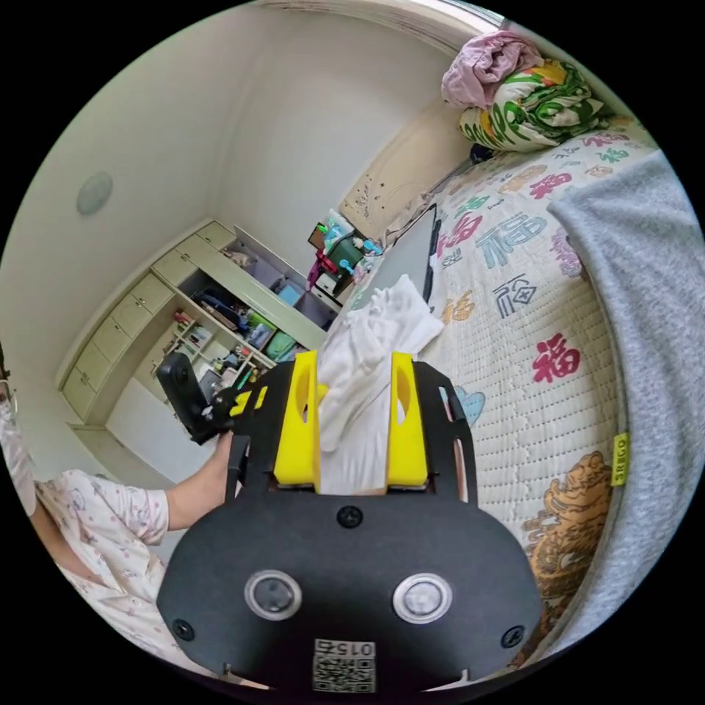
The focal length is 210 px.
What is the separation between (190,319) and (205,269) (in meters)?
0.998

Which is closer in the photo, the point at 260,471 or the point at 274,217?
the point at 260,471

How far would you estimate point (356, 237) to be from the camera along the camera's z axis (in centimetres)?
268.0

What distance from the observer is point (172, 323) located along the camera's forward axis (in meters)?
3.163

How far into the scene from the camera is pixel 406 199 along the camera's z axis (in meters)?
2.102

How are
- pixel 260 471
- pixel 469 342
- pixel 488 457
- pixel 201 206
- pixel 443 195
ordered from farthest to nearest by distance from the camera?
1. pixel 201 206
2. pixel 443 195
3. pixel 469 342
4. pixel 488 457
5. pixel 260 471

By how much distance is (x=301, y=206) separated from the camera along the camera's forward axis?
8.744 ft

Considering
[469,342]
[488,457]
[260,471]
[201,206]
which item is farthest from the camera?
[201,206]

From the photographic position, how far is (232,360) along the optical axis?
336.5cm

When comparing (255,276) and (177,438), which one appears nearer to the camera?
(177,438)

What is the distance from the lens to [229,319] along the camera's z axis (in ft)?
10.616

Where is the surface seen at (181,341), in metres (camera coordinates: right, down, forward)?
(-3.255, -0.343, 3.100)

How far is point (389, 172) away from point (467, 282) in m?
2.586

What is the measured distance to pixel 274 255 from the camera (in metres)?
3.528

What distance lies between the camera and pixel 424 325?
1.419 ft

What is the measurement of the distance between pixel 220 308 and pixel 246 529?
400.0 cm

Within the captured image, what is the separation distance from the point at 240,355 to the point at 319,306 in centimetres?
187.8

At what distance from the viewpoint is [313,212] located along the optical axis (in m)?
2.699

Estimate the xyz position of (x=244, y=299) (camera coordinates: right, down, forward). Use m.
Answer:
(-1.966, -1.081, 3.352)

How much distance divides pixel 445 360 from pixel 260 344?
3596 mm

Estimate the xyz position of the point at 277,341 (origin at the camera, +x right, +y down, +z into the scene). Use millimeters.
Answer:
(-1398, -336, 3654)

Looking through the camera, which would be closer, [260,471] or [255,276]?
[260,471]

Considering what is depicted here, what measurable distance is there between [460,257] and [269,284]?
161.47 inches
